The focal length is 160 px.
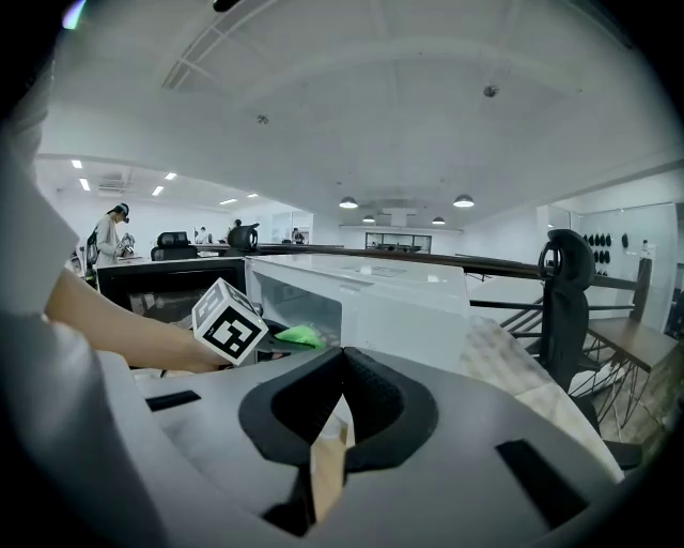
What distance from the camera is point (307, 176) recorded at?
12.780 feet

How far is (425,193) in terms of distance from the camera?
4.580 metres

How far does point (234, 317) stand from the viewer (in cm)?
16.4

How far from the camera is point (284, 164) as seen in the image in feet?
10.609

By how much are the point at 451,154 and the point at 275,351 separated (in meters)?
4.671

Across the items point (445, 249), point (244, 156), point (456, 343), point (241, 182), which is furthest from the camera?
point (445, 249)

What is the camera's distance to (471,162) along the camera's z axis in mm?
2827

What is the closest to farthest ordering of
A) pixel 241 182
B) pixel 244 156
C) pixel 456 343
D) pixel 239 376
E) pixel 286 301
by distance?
pixel 239 376, pixel 456 343, pixel 286 301, pixel 244 156, pixel 241 182

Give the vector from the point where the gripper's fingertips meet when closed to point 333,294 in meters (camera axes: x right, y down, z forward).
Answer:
(-0.005, -0.021, 0.097)

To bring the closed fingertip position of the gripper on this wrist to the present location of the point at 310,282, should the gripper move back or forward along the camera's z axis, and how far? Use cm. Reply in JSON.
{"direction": "forward", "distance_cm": 12.4}

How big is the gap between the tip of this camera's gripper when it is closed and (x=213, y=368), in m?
0.208

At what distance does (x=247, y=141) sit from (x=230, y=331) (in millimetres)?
3538

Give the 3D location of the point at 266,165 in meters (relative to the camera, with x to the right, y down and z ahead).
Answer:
(-1.713, -2.328, 3.026)

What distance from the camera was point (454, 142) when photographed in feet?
8.234

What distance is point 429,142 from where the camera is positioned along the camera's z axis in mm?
2763

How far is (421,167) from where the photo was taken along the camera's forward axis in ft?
11.775

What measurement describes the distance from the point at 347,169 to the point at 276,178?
1.863m

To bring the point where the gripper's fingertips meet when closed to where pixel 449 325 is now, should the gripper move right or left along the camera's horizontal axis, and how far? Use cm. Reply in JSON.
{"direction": "right", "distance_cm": 8.0}

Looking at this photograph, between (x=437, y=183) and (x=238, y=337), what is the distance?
215.71 inches

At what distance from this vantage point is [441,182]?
3932 millimetres

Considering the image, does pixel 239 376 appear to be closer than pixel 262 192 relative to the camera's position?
Yes

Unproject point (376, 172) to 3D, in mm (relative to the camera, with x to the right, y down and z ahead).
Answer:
(914, -2686, 4027)

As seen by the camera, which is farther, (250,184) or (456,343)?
(250,184)

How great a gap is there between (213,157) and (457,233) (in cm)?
812.2

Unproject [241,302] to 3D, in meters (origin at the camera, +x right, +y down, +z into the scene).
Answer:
(-0.135, 0.043, 0.189)

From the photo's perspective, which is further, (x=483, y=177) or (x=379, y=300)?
(x=483, y=177)

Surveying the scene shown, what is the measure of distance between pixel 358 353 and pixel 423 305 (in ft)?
0.185
